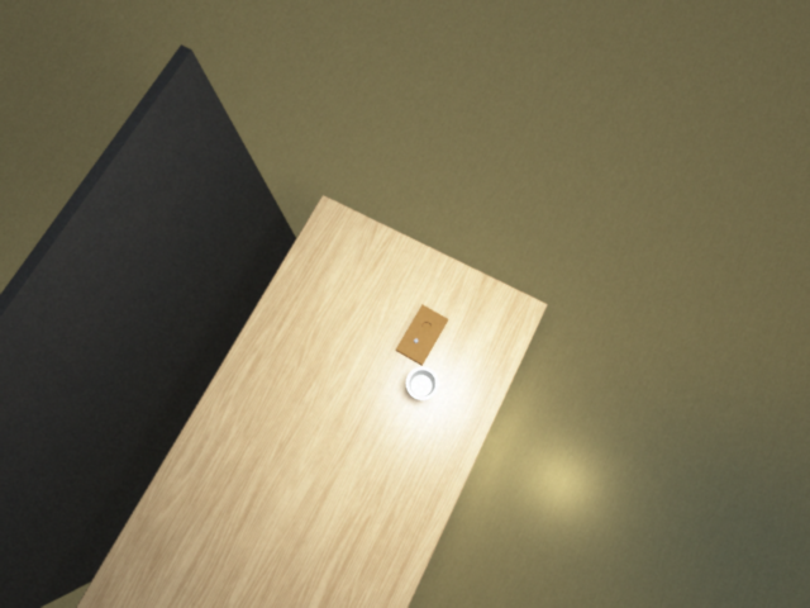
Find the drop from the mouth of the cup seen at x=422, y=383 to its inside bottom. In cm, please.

5.6

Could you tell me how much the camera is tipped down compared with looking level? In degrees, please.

77

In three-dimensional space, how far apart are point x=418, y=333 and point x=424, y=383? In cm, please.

9.6

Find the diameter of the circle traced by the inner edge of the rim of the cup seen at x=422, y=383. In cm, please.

5.1

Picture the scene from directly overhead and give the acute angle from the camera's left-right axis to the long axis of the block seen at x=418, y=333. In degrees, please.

60

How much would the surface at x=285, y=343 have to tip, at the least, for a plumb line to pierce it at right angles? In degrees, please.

0

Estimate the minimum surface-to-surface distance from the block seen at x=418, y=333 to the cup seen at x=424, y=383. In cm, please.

1.2

